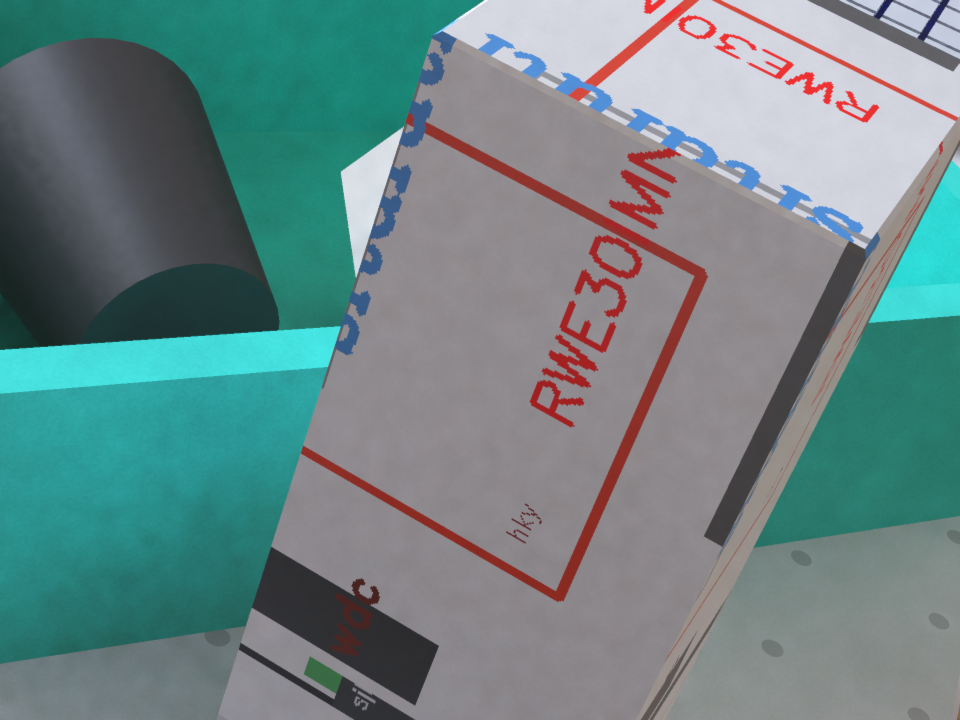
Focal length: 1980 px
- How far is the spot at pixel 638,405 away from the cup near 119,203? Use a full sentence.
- The distance from the spot at pixel 638,405 to the cup near 119,203 is 0.202 meters.
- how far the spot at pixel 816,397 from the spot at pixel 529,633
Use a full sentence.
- The spot at pixel 816,397 and the spot at pixel 529,633 sit about 0.056 meters from each other.
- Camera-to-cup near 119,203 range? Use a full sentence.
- Seen from the camera, the cup near 119,203 lies at a depth of 0.441 meters.
